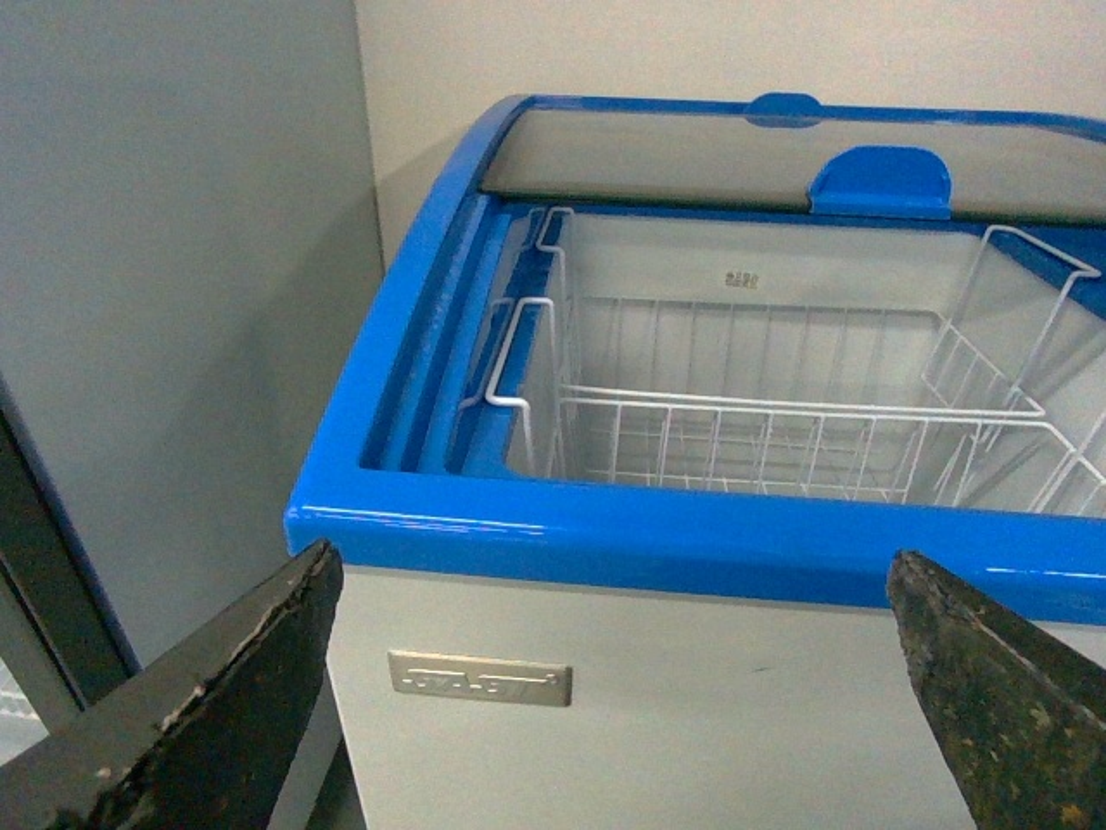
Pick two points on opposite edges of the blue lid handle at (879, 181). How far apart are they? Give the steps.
Actual span ~ 8.4 cm
Edge pixels: (815, 179), (951, 184)
Span in the image = sqrt((951 - 815)**2 + (184 - 179)**2) = 136 px
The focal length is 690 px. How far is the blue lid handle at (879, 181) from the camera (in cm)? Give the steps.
Depth = focal length * actual span / span in the image = 690 * 8.4 / 136 = 42.6 cm
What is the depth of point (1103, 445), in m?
0.48
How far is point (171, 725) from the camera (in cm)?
6.4
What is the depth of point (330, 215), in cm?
72.4
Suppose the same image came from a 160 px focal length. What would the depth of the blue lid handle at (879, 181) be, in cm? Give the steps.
Depth = focal length * actual span / span in the image = 160 * 8.4 / 136 = 9.9 cm
